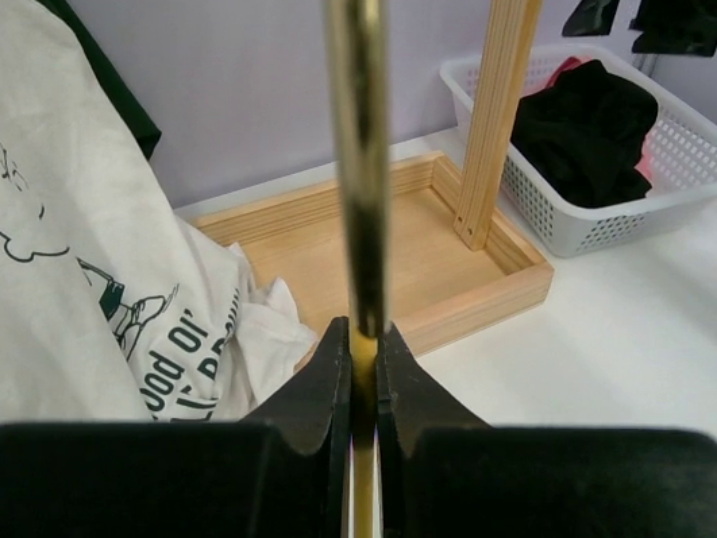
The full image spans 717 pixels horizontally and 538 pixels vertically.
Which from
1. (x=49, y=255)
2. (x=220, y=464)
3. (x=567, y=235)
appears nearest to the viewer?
(x=220, y=464)

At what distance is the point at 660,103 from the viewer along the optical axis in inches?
26.39

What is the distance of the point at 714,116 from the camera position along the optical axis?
82.4 cm

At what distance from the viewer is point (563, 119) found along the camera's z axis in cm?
60.4

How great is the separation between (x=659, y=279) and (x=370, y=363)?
0.582 metres

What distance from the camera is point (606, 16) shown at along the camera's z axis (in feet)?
1.469

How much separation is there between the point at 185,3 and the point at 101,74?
0.370 feet

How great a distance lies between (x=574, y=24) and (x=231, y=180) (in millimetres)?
440

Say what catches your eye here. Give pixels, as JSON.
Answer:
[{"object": "yellow hanger", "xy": [354, 142]}]

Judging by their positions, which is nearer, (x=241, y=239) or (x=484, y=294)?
(x=484, y=294)

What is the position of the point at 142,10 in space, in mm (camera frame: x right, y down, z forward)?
(-210, -253, 514)

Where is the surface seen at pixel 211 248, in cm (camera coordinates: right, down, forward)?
(-13.1, -1.8, 47.5)

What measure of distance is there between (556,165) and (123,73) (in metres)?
0.472

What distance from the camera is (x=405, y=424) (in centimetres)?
7.7

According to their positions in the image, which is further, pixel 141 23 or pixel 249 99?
pixel 249 99

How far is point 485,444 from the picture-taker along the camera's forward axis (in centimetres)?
3.3

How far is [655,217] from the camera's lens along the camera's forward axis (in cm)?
56.6

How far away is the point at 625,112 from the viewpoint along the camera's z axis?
2.027 feet
